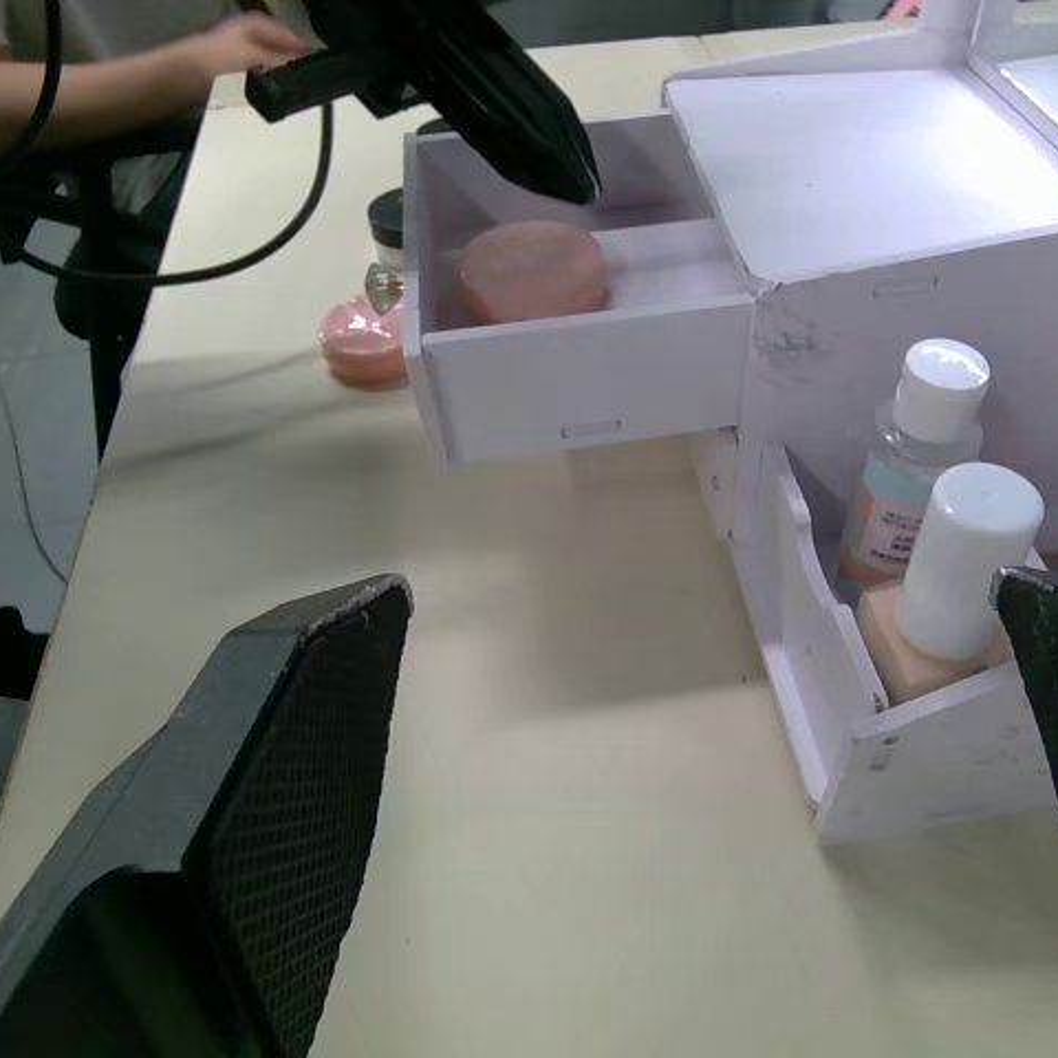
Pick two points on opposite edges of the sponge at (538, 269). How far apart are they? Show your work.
Physical size ≈ 5.3 cm
Edge pixels: (462, 278), (604, 262)
Size in the image = √((604 - 462)² + (278 - 262)²) = 143 px
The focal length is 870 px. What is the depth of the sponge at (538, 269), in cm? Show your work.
Distance from the camera = focal length · physical size / size in the image = 870 · 5.3 / 143 = 32.2 cm
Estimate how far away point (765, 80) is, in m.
0.353
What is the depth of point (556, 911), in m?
0.244
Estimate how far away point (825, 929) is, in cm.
23.9
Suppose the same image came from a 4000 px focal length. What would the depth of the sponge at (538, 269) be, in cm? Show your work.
Distance from the camera = focal length · physical size / size in the image = 4000 · 5.3 / 143 = 148.3 cm
